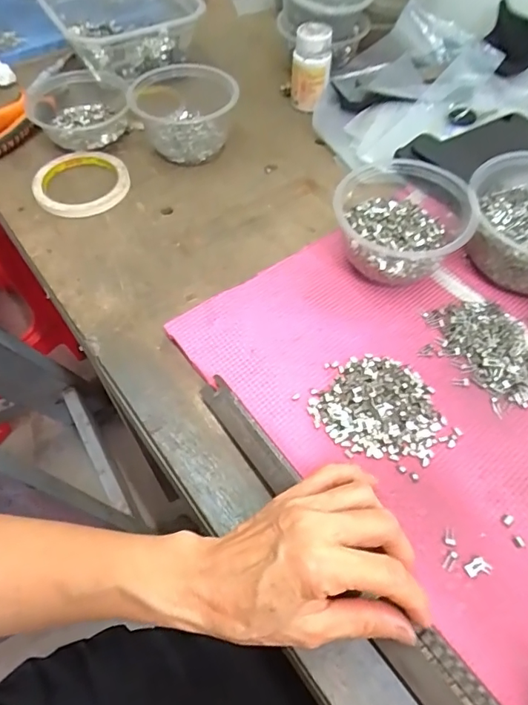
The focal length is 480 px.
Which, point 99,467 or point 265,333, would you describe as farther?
point 99,467

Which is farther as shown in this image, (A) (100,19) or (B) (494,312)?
(A) (100,19)

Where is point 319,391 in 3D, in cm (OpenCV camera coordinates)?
(4.2, 3.0, 37.2)

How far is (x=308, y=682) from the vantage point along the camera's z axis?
0.936 feet

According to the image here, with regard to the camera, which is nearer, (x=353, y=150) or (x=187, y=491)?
(x=187, y=491)

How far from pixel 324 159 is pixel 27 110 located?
33.9 cm

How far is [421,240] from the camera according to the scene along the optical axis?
42.5 centimetres

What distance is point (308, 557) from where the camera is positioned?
0.807 ft

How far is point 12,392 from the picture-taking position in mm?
898

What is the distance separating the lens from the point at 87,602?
275mm

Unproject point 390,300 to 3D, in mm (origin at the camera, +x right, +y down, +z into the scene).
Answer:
(112, -46, 427)

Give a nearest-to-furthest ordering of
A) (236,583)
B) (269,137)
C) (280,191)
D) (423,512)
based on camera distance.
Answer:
(236,583) < (423,512) < (280,191) < (269,137)

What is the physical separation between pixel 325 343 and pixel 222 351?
0.084m

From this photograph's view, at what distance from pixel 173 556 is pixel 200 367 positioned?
14.8 cm

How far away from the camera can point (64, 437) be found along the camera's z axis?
111.3cm

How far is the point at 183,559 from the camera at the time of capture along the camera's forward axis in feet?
0.920

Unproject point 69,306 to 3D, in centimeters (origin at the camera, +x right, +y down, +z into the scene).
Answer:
(-17.3, -4.1, 43.1)

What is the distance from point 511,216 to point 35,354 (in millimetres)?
810

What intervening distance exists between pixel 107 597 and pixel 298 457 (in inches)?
5.81

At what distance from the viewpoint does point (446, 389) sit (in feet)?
1.227

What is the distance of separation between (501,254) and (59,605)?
1.330 ft

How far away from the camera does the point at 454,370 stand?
15.07 inches

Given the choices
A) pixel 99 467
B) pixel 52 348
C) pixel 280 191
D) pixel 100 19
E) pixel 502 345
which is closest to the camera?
pixel 502 345
